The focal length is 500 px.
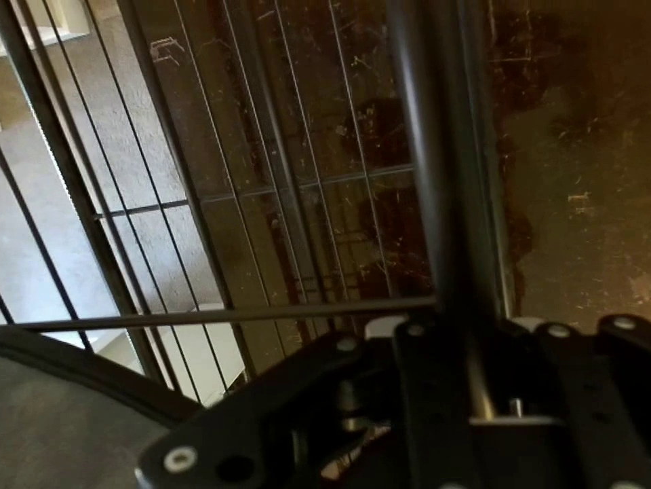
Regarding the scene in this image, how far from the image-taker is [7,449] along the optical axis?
0.456ft

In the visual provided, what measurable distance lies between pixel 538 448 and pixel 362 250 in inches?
15.91

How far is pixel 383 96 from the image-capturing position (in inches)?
16.86

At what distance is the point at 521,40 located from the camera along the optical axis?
1.238 feet

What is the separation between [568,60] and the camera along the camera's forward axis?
372 millimetres

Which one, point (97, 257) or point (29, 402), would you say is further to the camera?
point (97, 257)

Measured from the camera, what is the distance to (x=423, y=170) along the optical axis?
4.32 inches

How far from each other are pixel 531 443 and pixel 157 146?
508 millimetres

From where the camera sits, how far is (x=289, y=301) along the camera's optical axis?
1.756ft

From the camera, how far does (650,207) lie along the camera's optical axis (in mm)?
390

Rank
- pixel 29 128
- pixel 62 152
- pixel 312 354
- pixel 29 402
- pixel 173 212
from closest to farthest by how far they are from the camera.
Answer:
pixel 312 354
pixel 29 402
pixel 62 152
pixel 173 212
pixel 29 128

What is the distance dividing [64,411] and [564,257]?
1.312 ft

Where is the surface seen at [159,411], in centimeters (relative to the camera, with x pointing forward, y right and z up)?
(15.2, -5.0, -5.1)

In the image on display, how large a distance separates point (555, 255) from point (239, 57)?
1.093 ft

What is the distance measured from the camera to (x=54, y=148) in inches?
14.17

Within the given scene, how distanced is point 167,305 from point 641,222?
50.1cm

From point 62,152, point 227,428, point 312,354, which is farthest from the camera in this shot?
point 62,152

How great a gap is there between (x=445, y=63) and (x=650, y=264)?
39.4 centimetres

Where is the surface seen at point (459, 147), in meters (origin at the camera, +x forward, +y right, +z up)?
(0.107, 0.029, 0.021)

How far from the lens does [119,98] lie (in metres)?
0.524

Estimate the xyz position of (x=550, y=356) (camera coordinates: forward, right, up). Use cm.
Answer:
(11.1, 5.1, -2.5)

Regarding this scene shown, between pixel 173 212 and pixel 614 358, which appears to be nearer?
pixel 614 358

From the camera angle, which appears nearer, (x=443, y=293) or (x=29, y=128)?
(x=443, y=293)
